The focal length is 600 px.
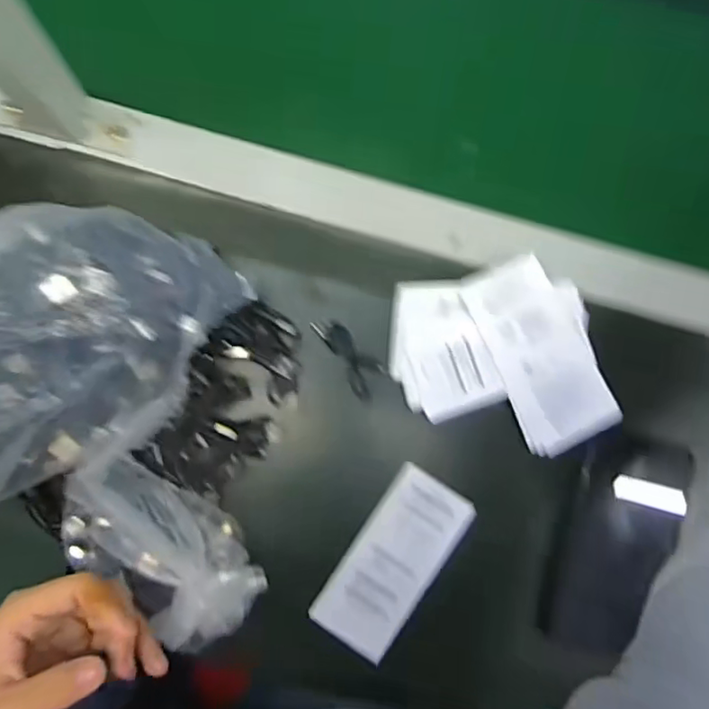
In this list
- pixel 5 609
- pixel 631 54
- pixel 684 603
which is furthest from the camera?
pixel 631 54

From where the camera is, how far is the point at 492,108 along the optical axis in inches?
29.36

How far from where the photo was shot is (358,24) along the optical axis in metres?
0.734

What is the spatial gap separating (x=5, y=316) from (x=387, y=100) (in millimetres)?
608

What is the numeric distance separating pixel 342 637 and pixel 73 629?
0.164 meters

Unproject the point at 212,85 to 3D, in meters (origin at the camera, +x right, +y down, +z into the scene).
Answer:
(-0.172, -0.328, 0.724)

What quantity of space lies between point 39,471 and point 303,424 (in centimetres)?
33.1

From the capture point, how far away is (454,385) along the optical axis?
400 mm

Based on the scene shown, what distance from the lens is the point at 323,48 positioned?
742 millimetres

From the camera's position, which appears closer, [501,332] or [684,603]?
[684,603]

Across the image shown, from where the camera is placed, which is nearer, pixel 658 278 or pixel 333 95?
pixel 658 278

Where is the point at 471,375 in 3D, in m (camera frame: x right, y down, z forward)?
(0.078, 0.014, 0.400)

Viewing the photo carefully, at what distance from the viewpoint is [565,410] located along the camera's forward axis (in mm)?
400

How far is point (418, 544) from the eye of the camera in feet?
1.327

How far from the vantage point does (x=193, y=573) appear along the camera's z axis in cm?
33.1

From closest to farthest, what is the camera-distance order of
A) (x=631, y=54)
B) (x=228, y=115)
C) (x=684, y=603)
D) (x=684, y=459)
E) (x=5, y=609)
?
(x=684, y=603) → (x=5, y=609) → (x=684, y=459) → (x=631, y=54) → (x=228, y=115)

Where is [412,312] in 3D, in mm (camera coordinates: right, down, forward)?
(39, -28, 403)

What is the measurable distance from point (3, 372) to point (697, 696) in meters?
0.355

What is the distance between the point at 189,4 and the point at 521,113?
0.407m

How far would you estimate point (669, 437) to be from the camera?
1.365 ft

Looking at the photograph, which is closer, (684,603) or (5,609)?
(684,603)

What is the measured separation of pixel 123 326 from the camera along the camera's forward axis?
0.312 metres

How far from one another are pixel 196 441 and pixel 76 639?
12.5cm
